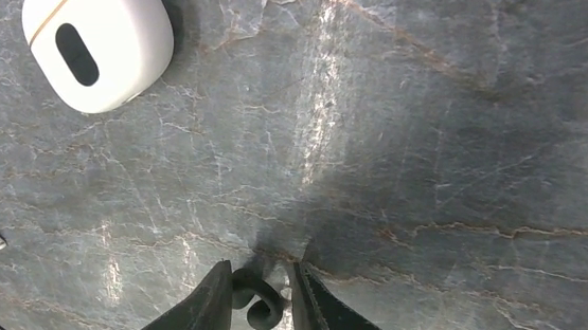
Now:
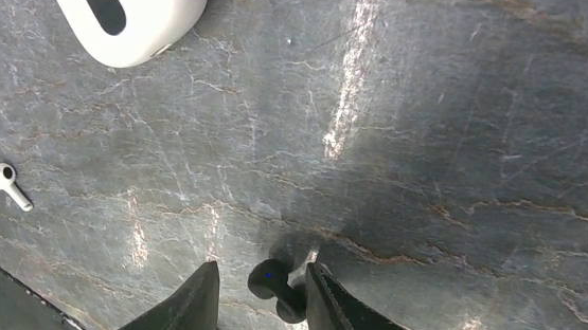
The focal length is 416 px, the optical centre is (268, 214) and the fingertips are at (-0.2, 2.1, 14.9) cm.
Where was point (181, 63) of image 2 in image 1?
[151, 108]
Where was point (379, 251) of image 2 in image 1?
[338, 273]
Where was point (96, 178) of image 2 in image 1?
[71, 214]
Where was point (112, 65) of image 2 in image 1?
[85, 111]
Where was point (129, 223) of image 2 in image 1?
[104, 257]
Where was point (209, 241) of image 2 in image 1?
[182, 271]
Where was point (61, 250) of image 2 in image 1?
[36, 286]
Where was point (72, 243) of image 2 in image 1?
[47, 279]
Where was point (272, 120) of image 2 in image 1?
[236, 157]
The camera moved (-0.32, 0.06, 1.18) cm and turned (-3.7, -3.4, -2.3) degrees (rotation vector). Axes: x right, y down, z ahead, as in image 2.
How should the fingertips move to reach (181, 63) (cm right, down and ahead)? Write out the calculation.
In image 1: (151, 108)
Lens distortion: small
Without the rotation = (151, 108) rotated by (3.7, 3.4, 2.3) degrees = (180, 76)
Shift in y = 76 − 63 = 13 px
Pixels from centre = 76 − 214 = -138 px
Depth = (focal length × move down − pixels from centre × move ahead) ÷ shift = (416 × 0.06 − (-138) × 1.18) ÷ 13 = (24.96 − (-162.84)) ÷ 13 = 187.8 ÷ 13 = 14.4 cm
Right of the camera = (x − centre x) × depth ÷ focal length = (181 − 268) × 14.4 ÷ 416 = -3.0 cm
Down from the camera = (y − centre y) × depth ÷ focal length = (63 − 214) × 14.4 ÷ 416 = -5.2 cm
Offset = (right, down, depth) − fingertips = (-3.0, -5.2, 14.4) − (-0.2, 2.1, 14.9) = (-2.8, -7.3, -0.5) cm
Between the fingers? no
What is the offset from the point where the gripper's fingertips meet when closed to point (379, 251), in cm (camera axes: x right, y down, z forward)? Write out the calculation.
In image 1: (338, 273)
Lens distortion: small
Without the rotation = (338, 273) rotated by (3.7, 3.4, 2.3) degrees = (361, 250)
Shift in x = 361 − 379 = -18 px
Pixels from centre = 361 − 268 = 93 px
Depth = (focal length × move right − pixels from centre × move ahead) ÷ shift = (416 × (-0.32) − 93 × 1.18) ÷ (-18) = (-133.12 − 109.74) ÷ (-18) = -242.86 ÷ (-18) = 13.5 cm
Right of the camera = (x − centre x) × depth ÷ focal length = (379 − 268) × 13.5 ÷ 416 = 3.6 cm
Down from the camera = (y − centre y) × depth ÷ focal length = (251 − 214) × 13.5 ÷ 416 = 1.2 cm
Offset = (right, down, depth) − fingertips = (3.6, 1.2, 13.5) − (-0.2, 2.1, 14.9) = (3.8, -0.9, -1.4) cm
Between the fingers? maybe
